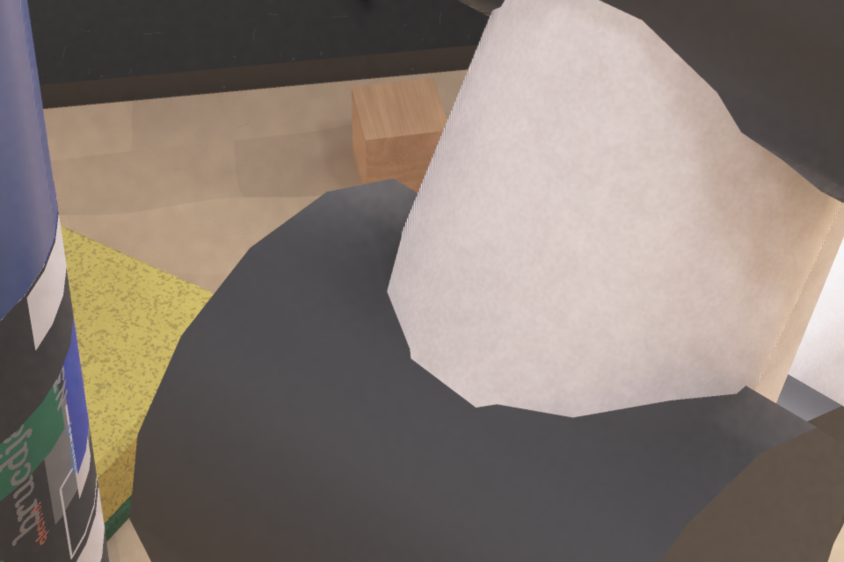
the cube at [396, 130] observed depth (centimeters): 63.0
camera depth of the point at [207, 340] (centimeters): 32.6
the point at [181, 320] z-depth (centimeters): 57.1
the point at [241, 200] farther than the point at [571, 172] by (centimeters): 34.5
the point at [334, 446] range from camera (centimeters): 31.3
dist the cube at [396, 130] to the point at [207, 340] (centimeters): 30.9
